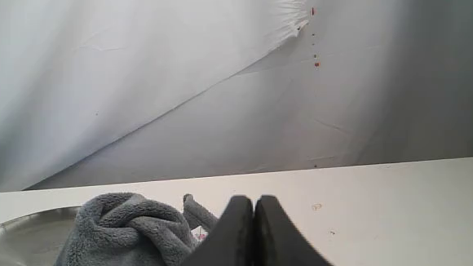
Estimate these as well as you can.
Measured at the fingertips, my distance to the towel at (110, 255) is 24.7cm.
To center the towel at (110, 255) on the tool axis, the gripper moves 11.1cm to the left and 13.5cm down.
